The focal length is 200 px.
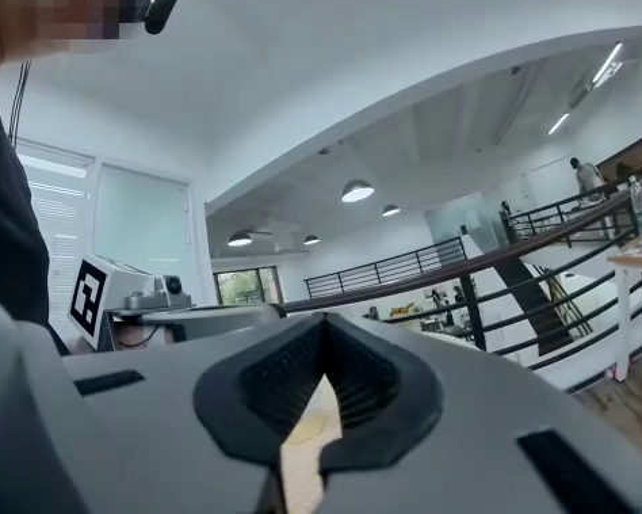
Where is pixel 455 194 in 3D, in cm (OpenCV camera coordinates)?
(426.6, -182.0, 548.8)

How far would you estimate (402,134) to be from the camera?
3856mm

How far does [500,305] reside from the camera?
10.978 ft

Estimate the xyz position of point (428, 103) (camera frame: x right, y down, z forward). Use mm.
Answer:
(2088, -2850, 2913)

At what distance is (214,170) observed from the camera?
205.0 cm

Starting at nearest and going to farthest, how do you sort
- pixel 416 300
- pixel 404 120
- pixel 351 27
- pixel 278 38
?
pixel 351 27 < pixel 278 38 < pixel 404 120 < pixel 416 300

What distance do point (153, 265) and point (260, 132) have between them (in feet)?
5.105

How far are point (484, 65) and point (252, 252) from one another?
627.1 cm

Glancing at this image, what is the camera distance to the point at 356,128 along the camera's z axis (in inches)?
53.56

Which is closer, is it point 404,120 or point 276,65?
point 276,65

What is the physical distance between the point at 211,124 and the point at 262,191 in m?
2.736

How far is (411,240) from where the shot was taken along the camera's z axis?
21.637 ft

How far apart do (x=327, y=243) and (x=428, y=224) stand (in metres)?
3.856

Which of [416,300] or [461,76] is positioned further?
[416,300]

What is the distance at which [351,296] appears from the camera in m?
1.374

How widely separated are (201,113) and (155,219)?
5.200 feet

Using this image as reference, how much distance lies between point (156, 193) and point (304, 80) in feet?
5.777

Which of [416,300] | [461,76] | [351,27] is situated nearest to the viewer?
[461,76]

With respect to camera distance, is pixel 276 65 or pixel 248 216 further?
pixel 248 216

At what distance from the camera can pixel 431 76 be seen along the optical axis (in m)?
0.903

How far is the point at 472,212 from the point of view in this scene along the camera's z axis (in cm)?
569.1

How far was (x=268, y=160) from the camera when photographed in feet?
5.263

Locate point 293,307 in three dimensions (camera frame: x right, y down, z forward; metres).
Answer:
(-0.220, 0.402, 1.643)
